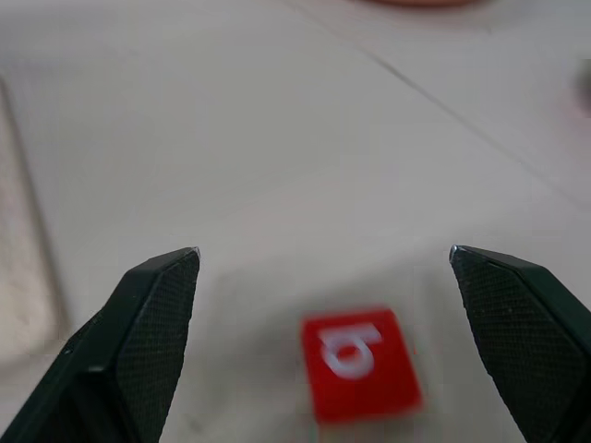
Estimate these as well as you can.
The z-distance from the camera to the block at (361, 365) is 10.3 cm.
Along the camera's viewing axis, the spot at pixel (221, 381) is 9.9 cm out.
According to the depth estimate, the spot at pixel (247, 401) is 9.8 cm from the camera.
